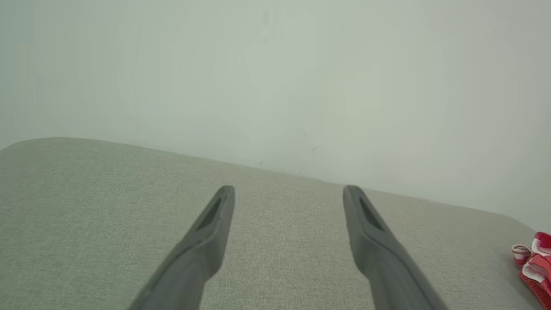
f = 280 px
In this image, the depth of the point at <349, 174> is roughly 705 mm.
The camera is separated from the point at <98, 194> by 313 mm.
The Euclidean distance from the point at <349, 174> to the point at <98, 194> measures 554 mm.
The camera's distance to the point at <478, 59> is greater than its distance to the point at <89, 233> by 356 mm.
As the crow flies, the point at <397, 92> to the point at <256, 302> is 564 mm.
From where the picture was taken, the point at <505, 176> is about 767 mm away.
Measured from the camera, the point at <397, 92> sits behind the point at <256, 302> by 394 mm.
